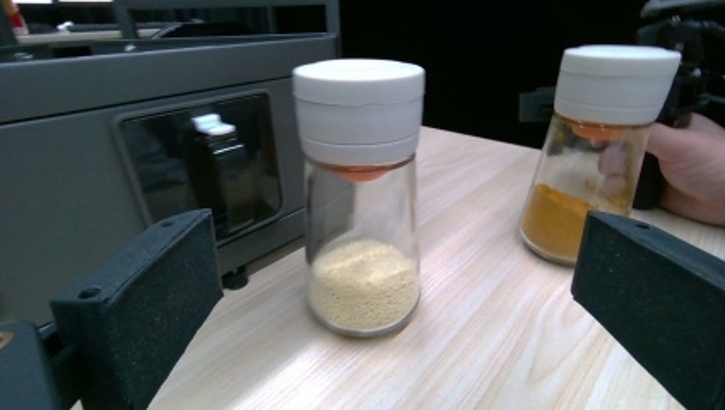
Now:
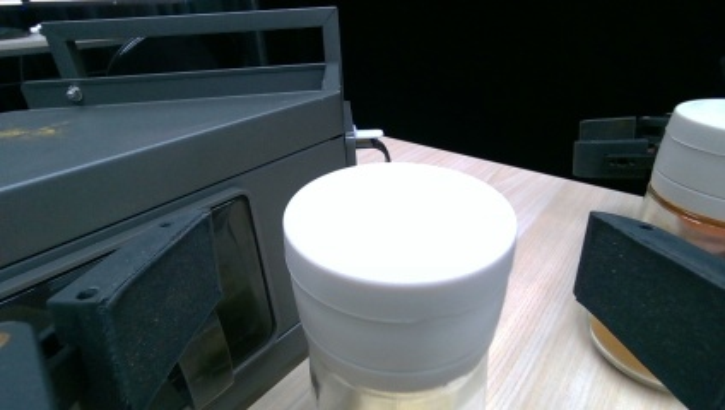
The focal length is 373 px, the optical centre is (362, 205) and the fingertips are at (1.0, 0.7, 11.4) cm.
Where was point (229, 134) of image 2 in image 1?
[251, 52]
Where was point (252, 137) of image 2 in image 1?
[270, 53]
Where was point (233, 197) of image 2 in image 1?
[257, 93]
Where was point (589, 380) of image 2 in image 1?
[515, 260]
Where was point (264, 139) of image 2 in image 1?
[277, 56]
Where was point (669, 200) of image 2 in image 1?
[564, 115]
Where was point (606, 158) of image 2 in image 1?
[540, 104]
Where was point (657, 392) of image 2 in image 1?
[562, 267]
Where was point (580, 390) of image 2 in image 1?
[507, 265]
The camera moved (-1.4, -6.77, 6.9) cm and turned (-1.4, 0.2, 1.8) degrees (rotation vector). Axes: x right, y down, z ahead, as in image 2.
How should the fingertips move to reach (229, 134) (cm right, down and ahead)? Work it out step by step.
In image 1: (251, 52)
Lens distortion: small
With the camera's turn undone = (251, 52) rotated by (1.4, -0.2, -1.8) degrees = (243, 45)
Shift in y = 45 - 134 = -89 px
Pixels from centre = 45 - 205 = -160 px
Depth = (focal length * move down - pixels from centre * move ahead) / shift = (373 * (-6.77) - (-160) * 6.9) / (-89) = (-2525.21 - (-1104)) / (-89) = -1421.21 / (-89) = 16.0 cm
Right of the camera = (x - centre x) * depth / focal length = (229 - 362) * 16.0 / 373 = -5.7 cm
Down from the camera = (y - centre y) * depth / focal length = (134 - 205) * 16.0 / 373 = -3.0 cm
Offset = (right, down, depth) - fingertips = (-5.7, -3.0, 16.0) - (1.0, 0.7, 11.4) = (-6.7, -3.7, 4.6) cm
Between the fingers? no
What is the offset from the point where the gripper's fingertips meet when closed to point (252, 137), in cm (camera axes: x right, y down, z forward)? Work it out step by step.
In image 1: (270, 53)
Lens distortion: small
With the camera's turn undone = (270, 53) rotated by (1.4, -0.2, -1.8) degrees = (263, 45)
Shift in y = 45 - 137 = -92 px
Pixels from centre = 45 - 205 = -160 px
Depth = (focal length * move down - pixels from centre * move ahead) / shift = (373 * (-6.77) - (-160) * 6.9) / (-92) = (-2525.21 - (-1104)) / (-92) = -1421.21 / (-92) = 15.4 cm
Right of the camera = (x - centre x) * depth / focal length = (252 - 362) * 15.4 / 373 = -4.5 cm
Down from the camera = (y - centre y) * depth / focal length = (137 - 205) * 15.4 / 373 = -2.8 cm
Offset = (right, down, depth) - fingertips = (-4.5, -2.8, 15.4) - (1.0, 0.7, 11.4) = (-5.5, -3.5, 4.0) cm
Between the fingers? no
